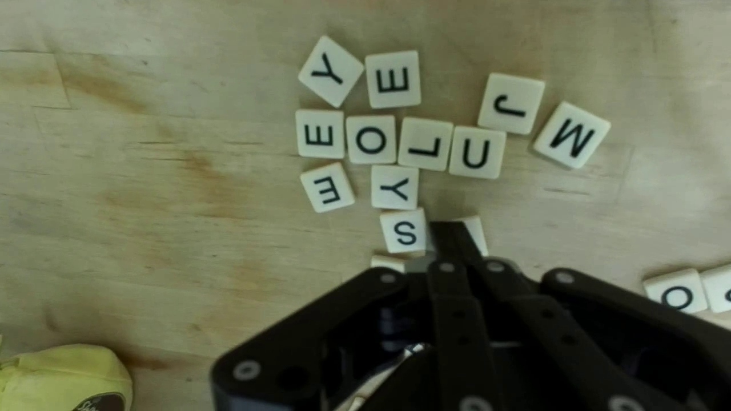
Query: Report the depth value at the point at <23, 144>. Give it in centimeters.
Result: 19.8cm
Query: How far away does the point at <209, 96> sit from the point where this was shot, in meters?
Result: 0.169m
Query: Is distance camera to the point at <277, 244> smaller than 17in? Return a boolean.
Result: true
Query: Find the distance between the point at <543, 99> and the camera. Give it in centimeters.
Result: 14.6cm
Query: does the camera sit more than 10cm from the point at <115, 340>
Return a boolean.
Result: true
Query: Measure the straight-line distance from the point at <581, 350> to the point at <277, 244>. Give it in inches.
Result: 5.5in
